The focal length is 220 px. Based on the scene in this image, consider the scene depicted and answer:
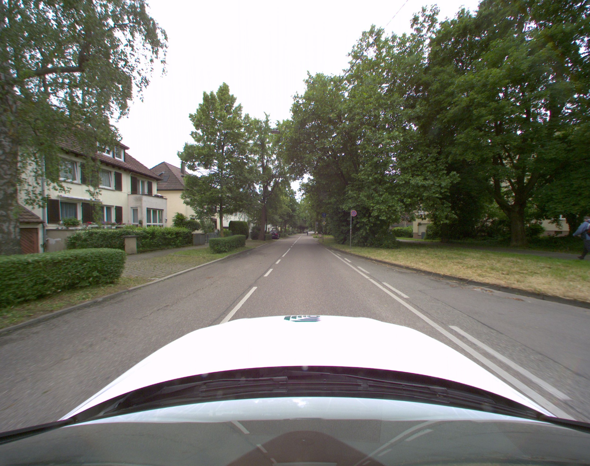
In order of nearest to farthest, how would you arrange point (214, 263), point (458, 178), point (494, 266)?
1. point (494, 266)
2. point (214, 263)
3. point (458, 178)

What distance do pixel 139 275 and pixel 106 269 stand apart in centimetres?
214

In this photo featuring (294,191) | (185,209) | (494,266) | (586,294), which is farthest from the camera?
(294,191)

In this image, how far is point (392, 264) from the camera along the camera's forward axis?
9.70m

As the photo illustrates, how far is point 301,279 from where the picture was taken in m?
6.93

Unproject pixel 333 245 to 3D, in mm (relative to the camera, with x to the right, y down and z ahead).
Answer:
(3277, 1310, 21205)

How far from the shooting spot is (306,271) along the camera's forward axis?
336 inches

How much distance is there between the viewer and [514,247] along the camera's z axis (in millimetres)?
15858

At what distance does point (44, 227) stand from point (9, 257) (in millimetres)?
13486

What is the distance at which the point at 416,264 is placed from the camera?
8.79 metres

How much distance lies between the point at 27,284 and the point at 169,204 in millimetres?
26742

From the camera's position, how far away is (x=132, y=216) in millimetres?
19691

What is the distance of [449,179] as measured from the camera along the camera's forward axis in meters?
13.1

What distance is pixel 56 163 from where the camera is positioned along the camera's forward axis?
5.74m

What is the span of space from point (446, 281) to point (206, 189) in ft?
49.2

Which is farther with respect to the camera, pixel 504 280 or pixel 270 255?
pixel 270 255

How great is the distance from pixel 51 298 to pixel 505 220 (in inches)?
1186

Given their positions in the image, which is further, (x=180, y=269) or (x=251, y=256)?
(x=251, y=256)

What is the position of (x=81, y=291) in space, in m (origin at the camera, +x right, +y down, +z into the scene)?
(-5.23, 1.42, 5.30)

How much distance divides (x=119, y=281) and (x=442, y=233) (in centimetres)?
2739

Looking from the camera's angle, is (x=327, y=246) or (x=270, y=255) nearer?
(x=270, y=255)

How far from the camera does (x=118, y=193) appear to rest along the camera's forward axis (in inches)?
730

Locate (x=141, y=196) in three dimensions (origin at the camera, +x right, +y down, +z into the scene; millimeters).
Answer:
(-13850, -3043, 19325)
